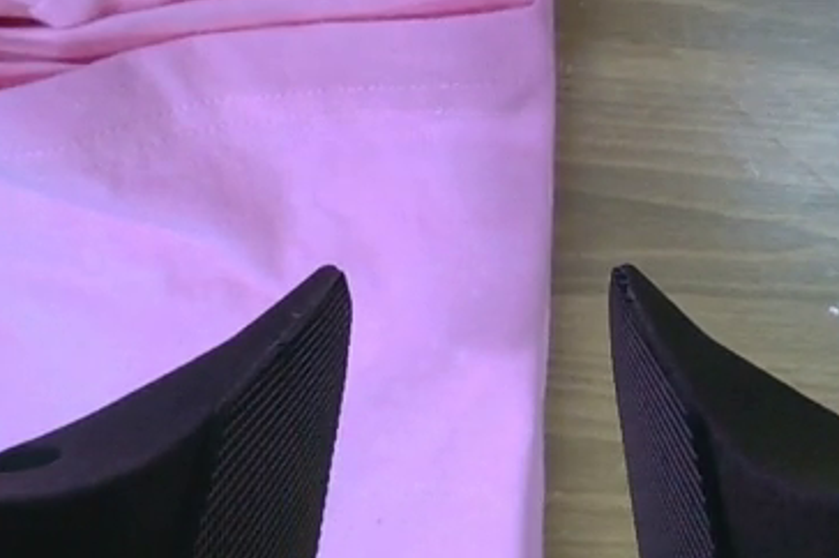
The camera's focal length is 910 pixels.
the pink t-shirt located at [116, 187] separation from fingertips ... 10.1 cm.
